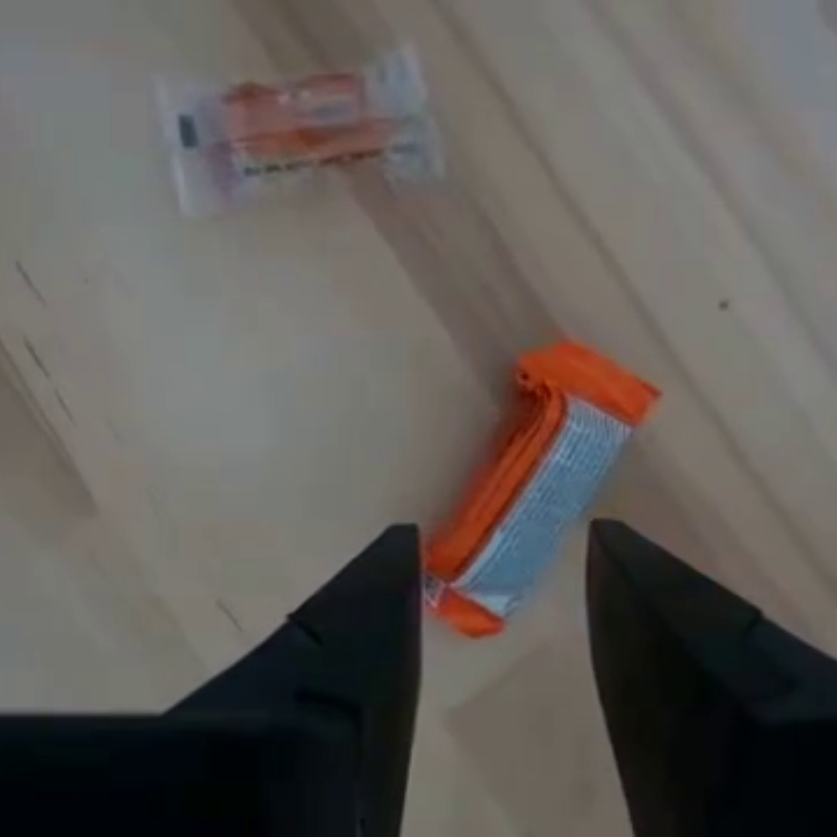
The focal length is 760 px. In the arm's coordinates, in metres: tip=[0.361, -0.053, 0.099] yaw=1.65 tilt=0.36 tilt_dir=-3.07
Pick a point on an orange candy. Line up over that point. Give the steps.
Orange candy: pixel (540, 487)
Spot straight below the gripper: (450, 486)
Gap right in the picture ≈ 0.023 m
Gap up in the picture ≈ 0.001 m
Picture right, in the arm's axes = (cos(yaw), sin(yaw)) = (cos(1.65), sin(1.65)) = (-0.079, 0.997)
Picture up, in the arm's axes = (-sin(yaw), cos(yaw)) = (-0.997, -0.079)
Move = gap right × picture right + gap up × picture up = 0.023 × (-0.079, 0.997) + 0.001 × (-0.997, -0.079) = (-0.003, 0.023) m
Target = tip + move = (0.361, -0.053) + (-0.003, 0.023) = (0.358, -0.030) m
Length of the move = √((-0.003)² + 0.023²) = 0.023 m
Already lined up (within 0.02 m)? 0.023 ≥ 0.02, so no
